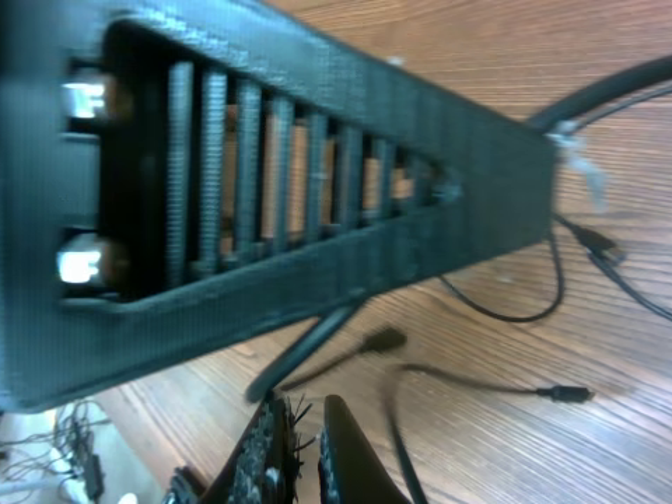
Input: For this image, determine the depth of point <542, 254>. [inches]
Output: 17.0
Input: distance from camera to point <601, 66> in inches?
Output: 17.4
Input: From this vantage point, how far off is point <378, 224> in inches?
Output: 2.5
Input: How far does point <639, 352> lie from the point of view of this shot in inches?
Output: 14.5
Input: Is the distance from the camera to point <350, 156> smaller than the distance from the camera to point <356, 394>? True or false?
Output: true
Input: How far from the camera would you say point <403, 202> is in inches?
Output: 2.6
Input: Length of the straight line joining point <356, 394> and point <403, 202> in inches?
Output: 18.9
Input: Calculate the distance from point <378, 224> to point <639, 352>. [inches]
Output: 15.4
